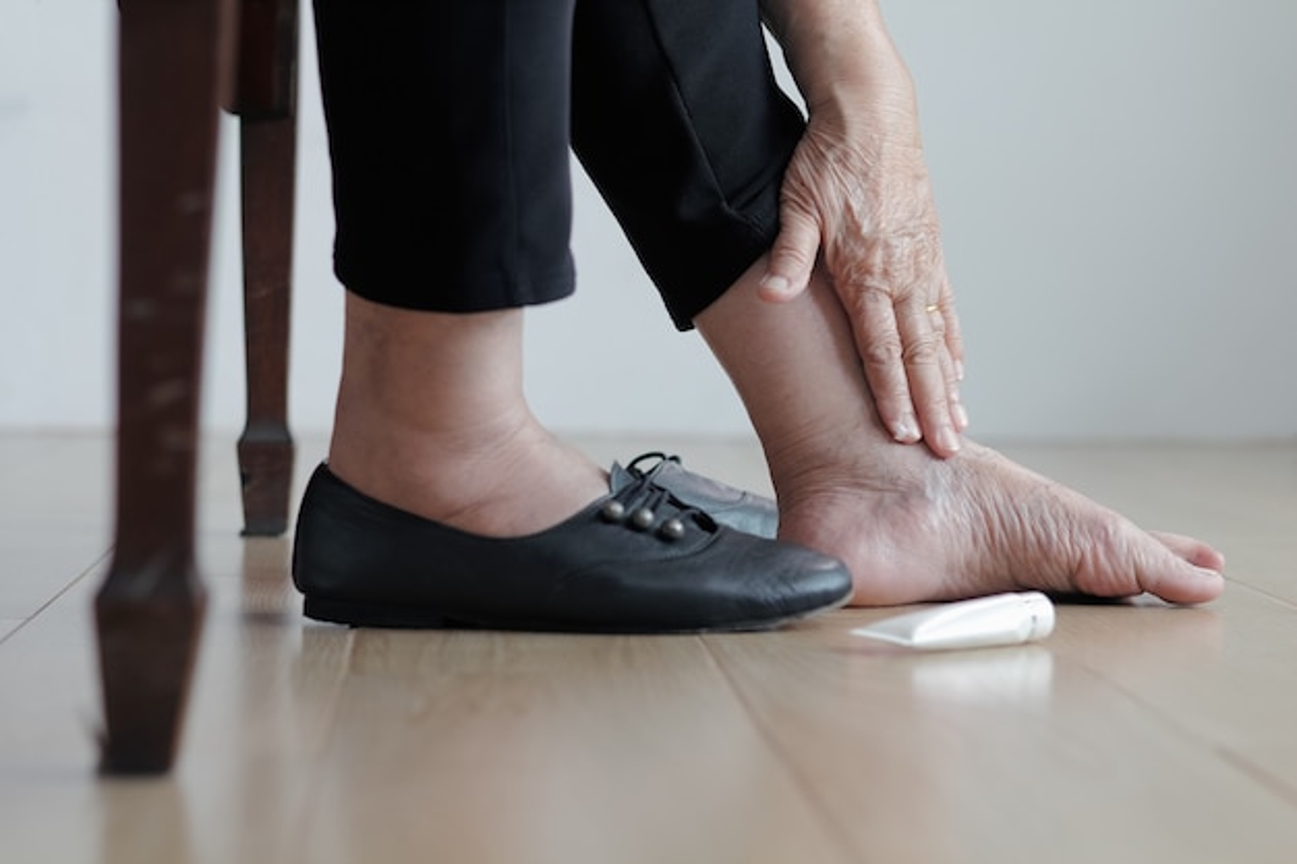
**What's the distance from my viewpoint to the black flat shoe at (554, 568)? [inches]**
The depth is 45.4 inches.

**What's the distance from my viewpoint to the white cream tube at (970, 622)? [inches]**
The depth is 45.5 inches.

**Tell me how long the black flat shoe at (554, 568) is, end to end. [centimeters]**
It's 24.5 centimeters long.

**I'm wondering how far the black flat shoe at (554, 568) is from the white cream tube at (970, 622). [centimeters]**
Straight line: 18.5 centimeters.

